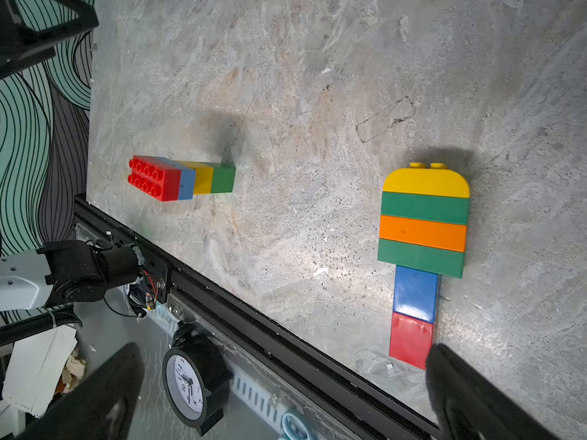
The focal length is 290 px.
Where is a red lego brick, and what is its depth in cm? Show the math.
Location: (412, 333)
Endpoints: (403, 361), (415, 318)
Apparent size = sqrt((415 - 403)^2 + (361 - 318)^2) = 45 px
True size ≈ 3.7 cm
Distance from the camera = focal length * true size / apparent size = 290 * 3.7 / 45 = 23.8 cm
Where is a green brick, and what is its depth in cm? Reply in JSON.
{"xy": [429, 259], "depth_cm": 22.7}
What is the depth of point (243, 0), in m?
0.365
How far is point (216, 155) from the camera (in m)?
0.408
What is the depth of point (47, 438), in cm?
6.0
